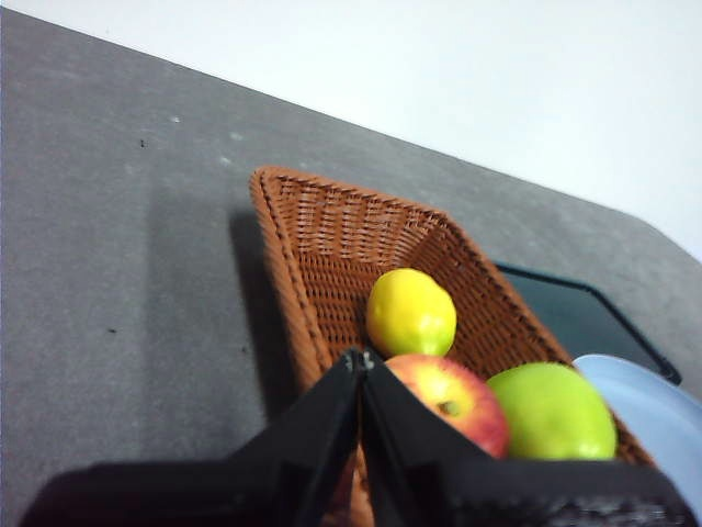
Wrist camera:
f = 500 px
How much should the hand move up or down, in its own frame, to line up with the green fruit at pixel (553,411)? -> Down by 0.081 metres.
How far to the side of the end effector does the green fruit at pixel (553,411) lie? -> Right by 0.095 metres.
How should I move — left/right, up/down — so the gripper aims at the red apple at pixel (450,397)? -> Right by 0.041 metres; down by 0.063 metres.
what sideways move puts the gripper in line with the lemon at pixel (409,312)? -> Right by 0.031 metres.
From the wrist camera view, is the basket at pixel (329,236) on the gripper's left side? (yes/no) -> Yes.
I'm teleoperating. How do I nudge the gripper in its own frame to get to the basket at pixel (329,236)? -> Left by 0.025 metres; down by 0.051 metres; forward by 0.277 metres.
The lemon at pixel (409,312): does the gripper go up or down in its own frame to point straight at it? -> Down.
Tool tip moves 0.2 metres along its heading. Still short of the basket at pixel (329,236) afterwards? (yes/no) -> Yes.
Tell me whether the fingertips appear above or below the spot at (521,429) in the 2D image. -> Above.
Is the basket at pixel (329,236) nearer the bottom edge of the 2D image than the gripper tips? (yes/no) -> No.
